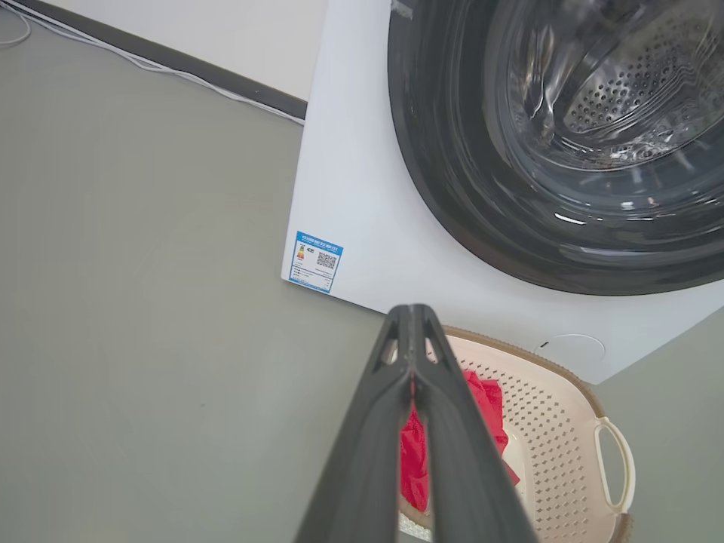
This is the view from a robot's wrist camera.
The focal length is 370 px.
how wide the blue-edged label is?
about 6.5 cm
